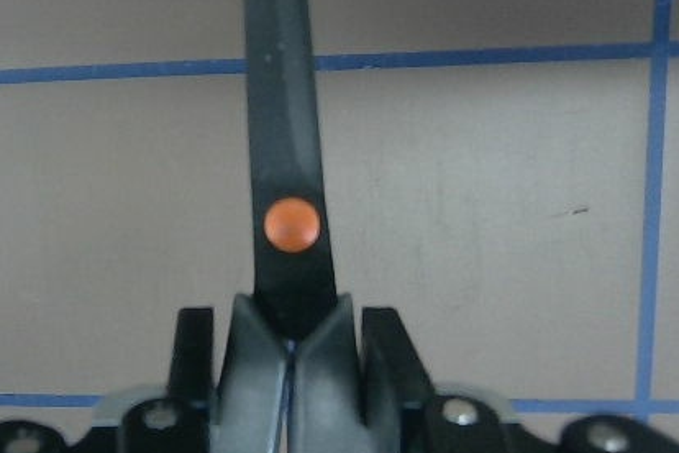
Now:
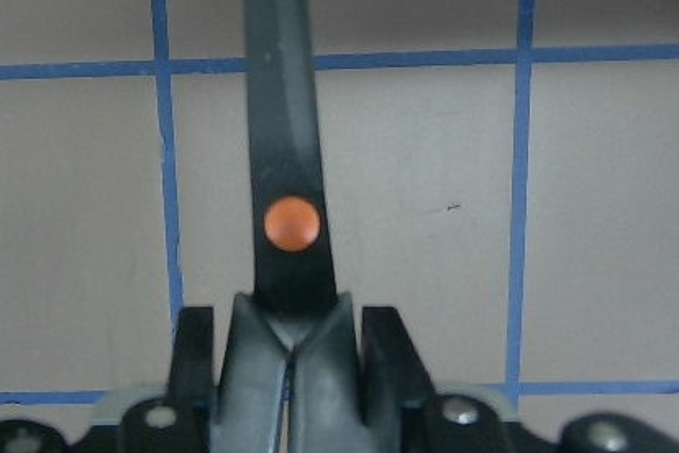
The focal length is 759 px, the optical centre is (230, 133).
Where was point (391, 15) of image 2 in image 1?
[515, 8]
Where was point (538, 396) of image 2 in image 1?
[670, 414]
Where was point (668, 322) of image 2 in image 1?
out of view
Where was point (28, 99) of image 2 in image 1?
[138, 97]
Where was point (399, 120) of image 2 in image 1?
[523, 119]
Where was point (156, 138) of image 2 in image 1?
hidden
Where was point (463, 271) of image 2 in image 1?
[591, 279]
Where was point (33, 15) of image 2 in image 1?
[145, 13]
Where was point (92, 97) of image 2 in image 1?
[203, 95]
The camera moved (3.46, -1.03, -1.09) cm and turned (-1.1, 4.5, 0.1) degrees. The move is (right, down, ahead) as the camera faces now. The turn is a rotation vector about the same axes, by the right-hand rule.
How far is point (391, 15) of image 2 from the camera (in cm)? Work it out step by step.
Match in image 1: (515, 8)
Lens distortion: small
Without the rotation = (515, 8) rotated by (1.1, -4.5, -0.1) degrees = (449, -4)
Disparity in x = 449 - 391 = 58 px
Pixels from centre = 449 - 230 = 219 px
Depth = (focal length × move right - pixels from centre × move ahead) / disparity = (759 × 3.46 - 219 × (-1.09)) / 58 = (2626.14 - (-238.71)) / 58 = 2864.85 / 58 = 49.4 cm
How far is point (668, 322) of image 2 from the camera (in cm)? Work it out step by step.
Match in image 1: out of view, so can't triangulate
Depth ≈ 52.2 cm
